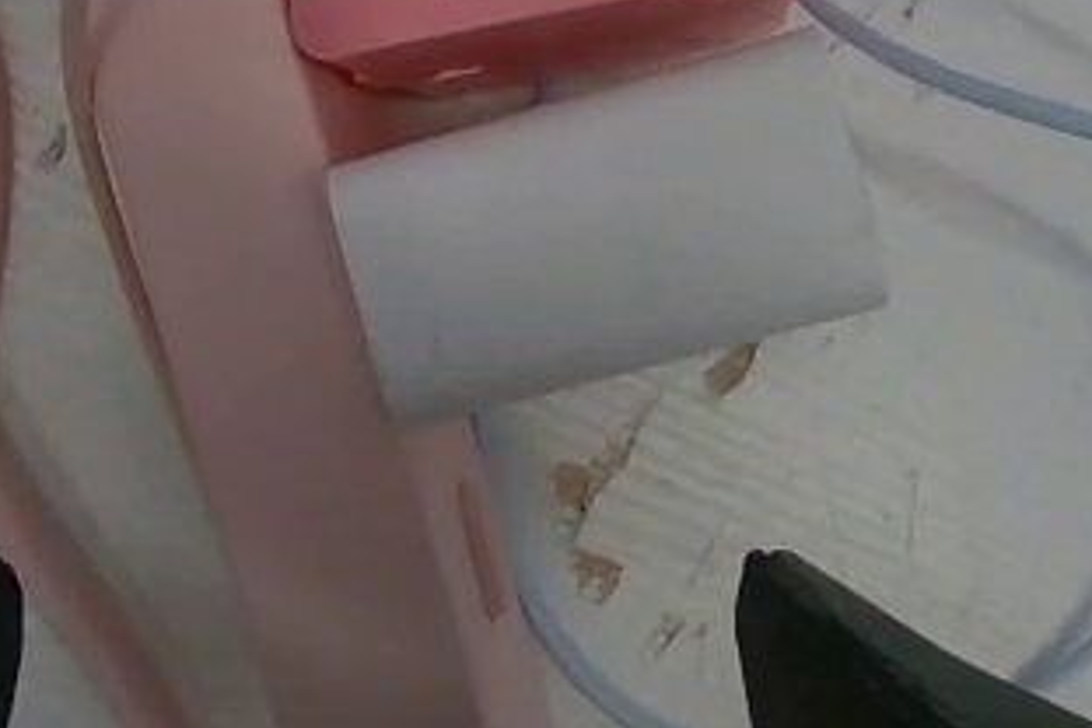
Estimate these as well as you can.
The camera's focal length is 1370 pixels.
### If a laser pointer's dot moved from the pink power strip to the white plug on a screen displaying this picture, would it travel right or left?
right

### In image terms, which way, left or right, should the gripper shift to go from the pink power strip over to the white plug?
right

